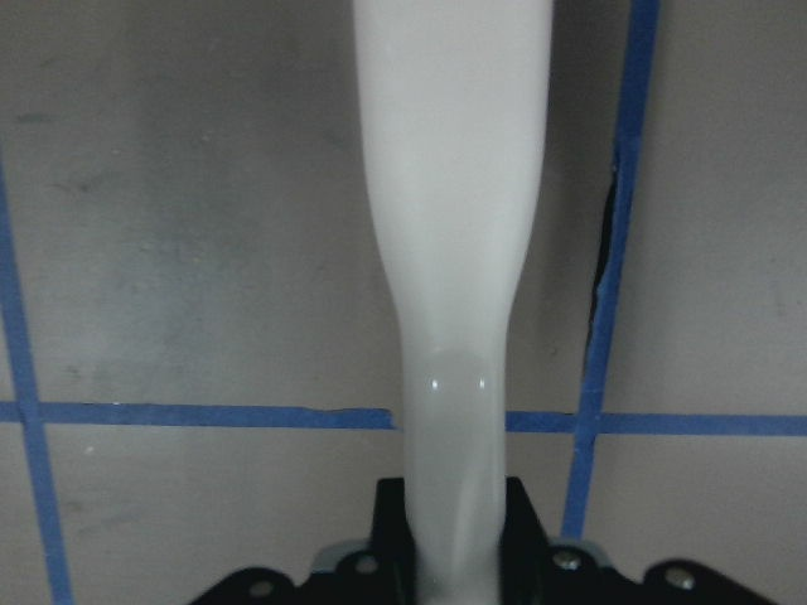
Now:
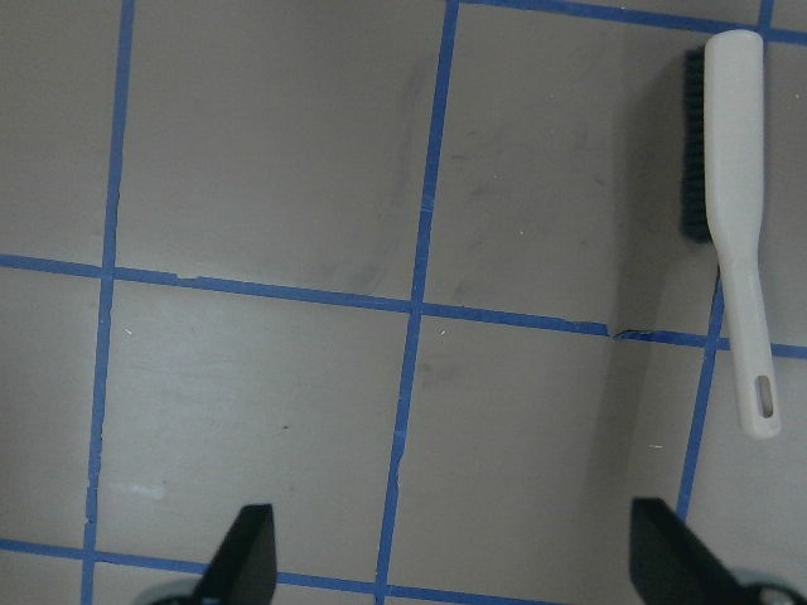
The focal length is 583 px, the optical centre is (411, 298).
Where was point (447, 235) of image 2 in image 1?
[47, 278]
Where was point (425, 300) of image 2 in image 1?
[44, 397]
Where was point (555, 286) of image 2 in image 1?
[279, 355]
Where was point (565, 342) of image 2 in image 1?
[316, 447]
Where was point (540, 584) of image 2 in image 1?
out of view
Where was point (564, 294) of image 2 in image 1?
[299, 366]
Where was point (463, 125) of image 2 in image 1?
[18, 47]
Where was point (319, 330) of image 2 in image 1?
out of view
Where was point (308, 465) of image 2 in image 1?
out of view
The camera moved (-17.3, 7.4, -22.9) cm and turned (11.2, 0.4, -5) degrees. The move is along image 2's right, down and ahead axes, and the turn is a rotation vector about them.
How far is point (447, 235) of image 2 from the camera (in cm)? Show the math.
In image 1: (47, 278)
Lens distortion: small
Corrected for the turn = (47, 278) rotated by (-11.2, -0.4, 5) degrees = (37, 360)
Parallax in x = 37 - 447 = -410 px
Pixels from centre = 37 - 411 = -374 px
Depth = (focal length * move right - pixels from centre * move ahead) / parallax = (583 * (-17.3) - (-374) * (-22.9)) / (-410) = (-10085.9 - 8564.6) / (-410) = -18650.5 / (-410) = 45.5 cm
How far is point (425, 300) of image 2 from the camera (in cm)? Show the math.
In image 1: (44, 397)
Lens distortion: small
Corrected for the turn = (44, 397) rotated by (-11.2, -0.4, 5) degrees = (7, 485)
Parallax in x = 7 - 425 = -418 px
Pixels from centre = 7 - 411 = -404 px
Depth = (focal length * move right - pixels from centre * move ahead) / parallax = (583 * (-17.3) - (-404) * (-22.9)) / (-418) = (-10085.9 - 9251.6) / (-418) = -19337.5 / (-418) = 46.3 cm
